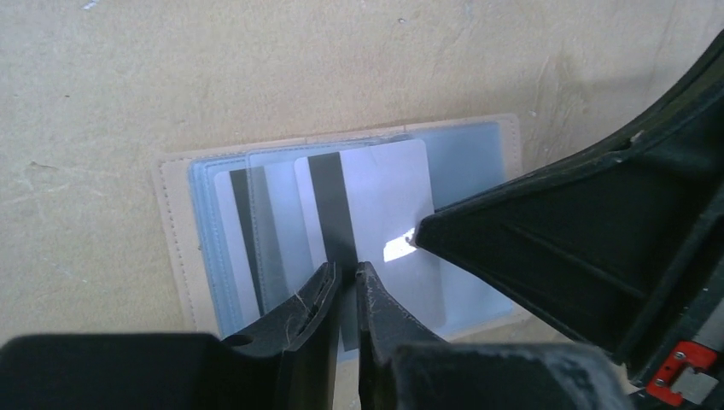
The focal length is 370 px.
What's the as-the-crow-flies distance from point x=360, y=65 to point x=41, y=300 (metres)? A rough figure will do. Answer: 0.15 m
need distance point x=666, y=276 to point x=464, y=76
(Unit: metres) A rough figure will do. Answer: 0.11 m
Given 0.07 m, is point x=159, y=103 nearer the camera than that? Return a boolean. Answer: False
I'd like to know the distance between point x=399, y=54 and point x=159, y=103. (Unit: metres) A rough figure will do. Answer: 0.10 m
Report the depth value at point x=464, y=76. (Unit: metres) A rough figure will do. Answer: 0.17 m
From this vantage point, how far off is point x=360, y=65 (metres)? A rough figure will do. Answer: 0.16 m
